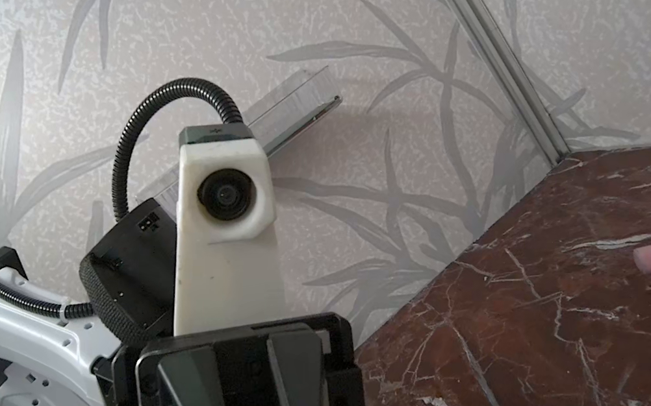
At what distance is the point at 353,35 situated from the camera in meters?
0.796

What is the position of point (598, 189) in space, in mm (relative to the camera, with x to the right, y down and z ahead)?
(386, -17, 695)

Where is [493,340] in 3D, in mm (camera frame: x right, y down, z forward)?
(198, 159, 562)

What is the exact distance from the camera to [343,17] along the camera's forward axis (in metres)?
0.789

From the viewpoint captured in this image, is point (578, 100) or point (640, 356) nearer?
point (640, 356)

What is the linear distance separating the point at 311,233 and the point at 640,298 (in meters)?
0.462

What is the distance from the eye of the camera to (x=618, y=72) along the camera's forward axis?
2.325 feet

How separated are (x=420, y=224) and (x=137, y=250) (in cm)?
67.3

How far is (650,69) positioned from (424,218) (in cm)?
37.3

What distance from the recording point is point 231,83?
2.437 feet

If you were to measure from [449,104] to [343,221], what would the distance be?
283mm

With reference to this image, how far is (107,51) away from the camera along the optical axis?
0.684 meters

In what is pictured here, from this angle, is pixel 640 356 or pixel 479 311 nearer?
pixel 640 356

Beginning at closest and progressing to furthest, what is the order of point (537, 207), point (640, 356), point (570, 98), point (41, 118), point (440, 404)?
point (640, 356)
point (440, 404)
point (41, 118)
point (537, 207)
point (570, 98)

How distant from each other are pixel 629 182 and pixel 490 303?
0.247 m

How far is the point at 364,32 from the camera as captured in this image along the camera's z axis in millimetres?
801

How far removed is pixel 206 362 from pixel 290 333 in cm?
3.6

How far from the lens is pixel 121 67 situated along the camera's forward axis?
0.692m

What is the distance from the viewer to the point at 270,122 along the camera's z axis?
0.659m

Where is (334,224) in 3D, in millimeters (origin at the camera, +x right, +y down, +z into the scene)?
(10, 38, 806)

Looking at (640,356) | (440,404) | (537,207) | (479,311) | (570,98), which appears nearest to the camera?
(640,356)

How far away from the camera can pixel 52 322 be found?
32.6 centimetres

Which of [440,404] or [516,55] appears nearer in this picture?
[440,404]
